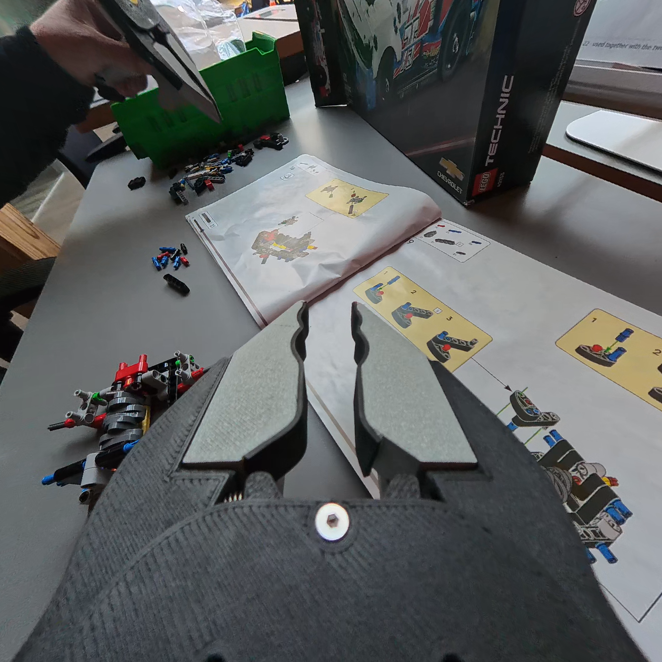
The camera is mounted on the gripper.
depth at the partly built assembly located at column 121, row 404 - 7.1 inches
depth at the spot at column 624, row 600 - 4.1 inches
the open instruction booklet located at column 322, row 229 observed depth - 11.0 inches
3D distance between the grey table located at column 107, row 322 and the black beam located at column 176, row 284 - 3.2 inches
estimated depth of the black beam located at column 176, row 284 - 11.0 inches
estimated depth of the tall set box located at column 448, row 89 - 9.2 inches
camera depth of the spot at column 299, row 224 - 11.7 inches
